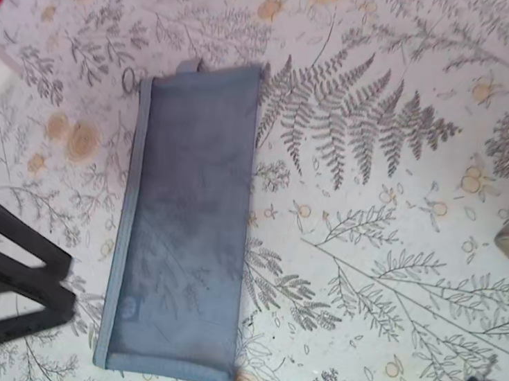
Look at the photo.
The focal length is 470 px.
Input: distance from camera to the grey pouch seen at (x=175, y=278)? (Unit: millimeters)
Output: 356 millimeters
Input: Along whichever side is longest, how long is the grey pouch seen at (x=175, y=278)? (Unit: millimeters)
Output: 231 millimeters
